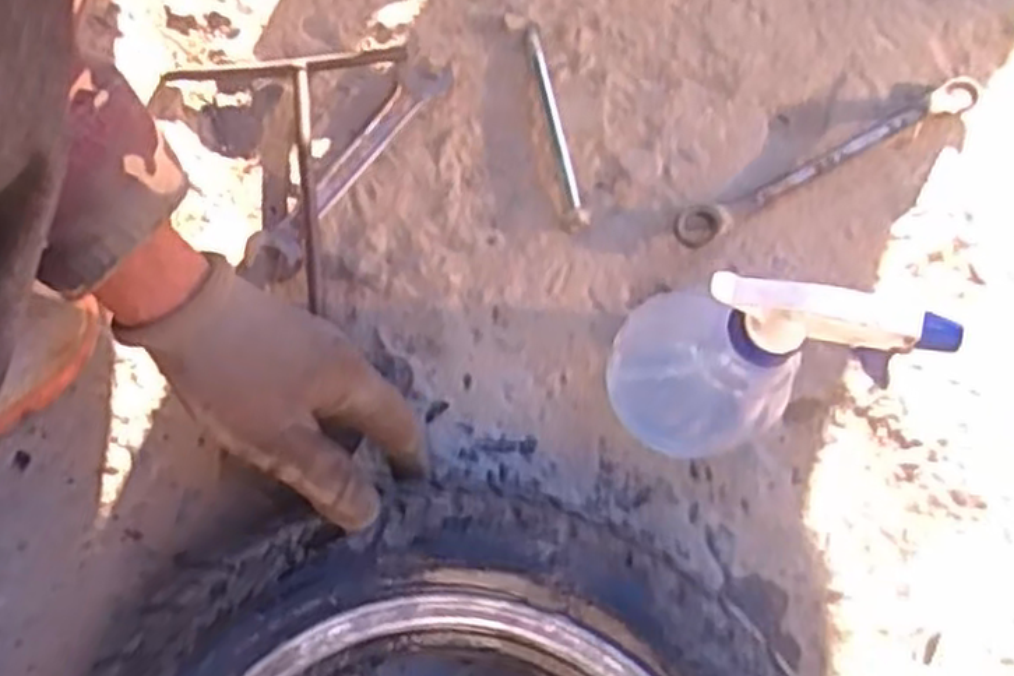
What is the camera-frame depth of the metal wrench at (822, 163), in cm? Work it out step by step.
Opposite edges: (676, 236), (981, 84)
Physical size across the line of sight ≈ 20.7 cm
Size in pixels = √((981 − 676)² + (236 − 84)²) = 341 px
Focal length ≈ 1000 px
Depth = focal length × physical size / size in pixels = 1000 × 20.7 / 341 = 60.7 cm
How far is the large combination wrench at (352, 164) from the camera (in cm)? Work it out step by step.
Opposite edges: (422, 62), (262, 283)
Physical size across the line of sight ≈ 16.7 cm
Size in pixels = √((422 − 262)² + (283 − 62)²) = 273 px
Depth = focal length × physical size / size in pixels = 1000 × 16.7 / 273 = 61.2 cm
